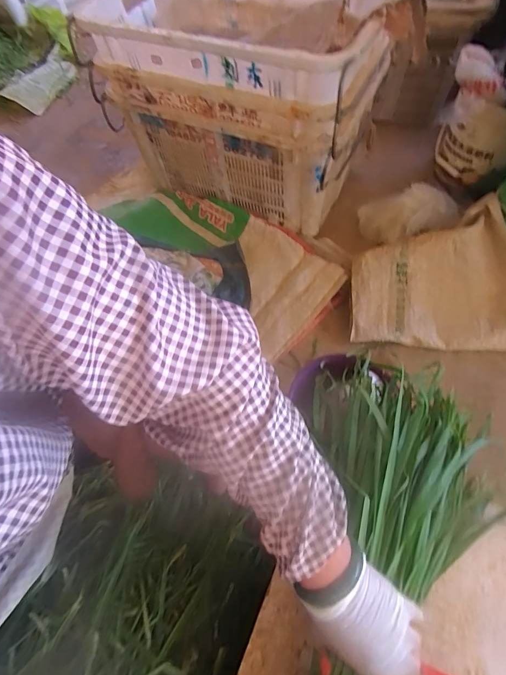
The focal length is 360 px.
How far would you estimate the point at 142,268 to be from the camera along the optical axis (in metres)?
0.24

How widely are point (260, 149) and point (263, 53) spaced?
21.8cm

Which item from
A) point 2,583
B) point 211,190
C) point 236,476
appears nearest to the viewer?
point 236,476

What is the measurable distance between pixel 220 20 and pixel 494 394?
4.051 feet

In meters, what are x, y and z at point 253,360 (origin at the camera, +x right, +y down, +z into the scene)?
(0.000, 0.018, 0.303)

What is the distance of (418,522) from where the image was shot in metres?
0.42

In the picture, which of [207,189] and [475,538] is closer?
[475,538]

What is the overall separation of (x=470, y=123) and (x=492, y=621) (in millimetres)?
1201

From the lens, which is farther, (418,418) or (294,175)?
(294,175)

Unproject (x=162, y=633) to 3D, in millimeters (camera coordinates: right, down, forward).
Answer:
(-112, 365, 466)

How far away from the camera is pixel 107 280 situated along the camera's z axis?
22.7cm

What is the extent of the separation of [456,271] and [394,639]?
2.749 feet

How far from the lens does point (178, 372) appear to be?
10.39 inches

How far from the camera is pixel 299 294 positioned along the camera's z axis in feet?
3.29

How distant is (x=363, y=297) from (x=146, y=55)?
2.435 ft

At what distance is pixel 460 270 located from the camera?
3.051 feet

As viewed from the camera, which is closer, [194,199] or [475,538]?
[475,538]

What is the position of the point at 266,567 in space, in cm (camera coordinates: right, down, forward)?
(2.0, 35.3, 57.7)

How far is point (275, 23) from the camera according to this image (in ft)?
2.90

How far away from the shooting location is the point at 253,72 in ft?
2.31

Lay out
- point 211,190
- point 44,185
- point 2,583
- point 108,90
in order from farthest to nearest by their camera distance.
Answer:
1. point 211,190
2. point 108,90
3. point 2,583
4. point 44,185

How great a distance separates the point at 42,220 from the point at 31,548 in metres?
0.40

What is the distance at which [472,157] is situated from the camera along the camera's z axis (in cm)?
110.4
